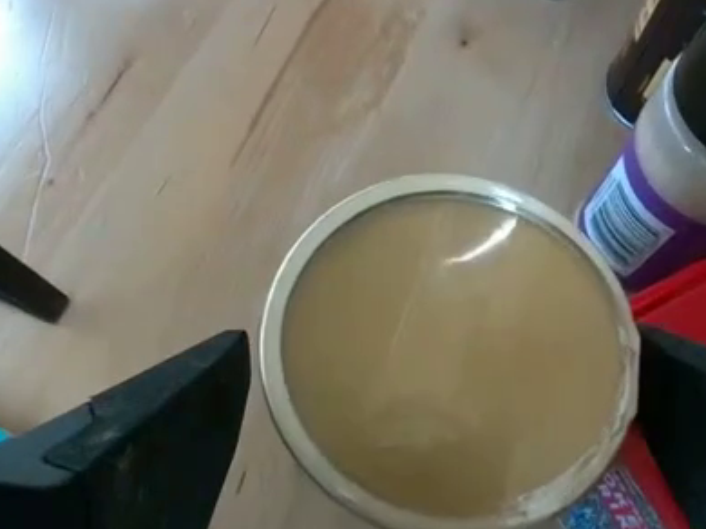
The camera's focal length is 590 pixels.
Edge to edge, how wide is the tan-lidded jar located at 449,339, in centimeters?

5.8 centimeters

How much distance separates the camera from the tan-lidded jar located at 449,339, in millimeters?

95 millimeters

